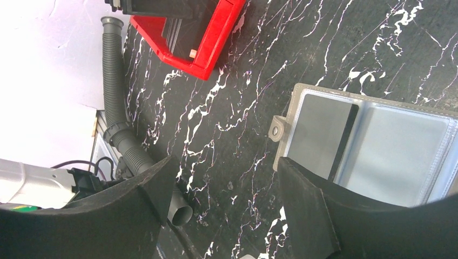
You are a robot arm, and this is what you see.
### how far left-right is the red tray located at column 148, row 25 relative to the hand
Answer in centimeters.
Should be 12.0 cm left.

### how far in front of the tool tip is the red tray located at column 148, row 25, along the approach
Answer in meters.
Still 0.280 m.

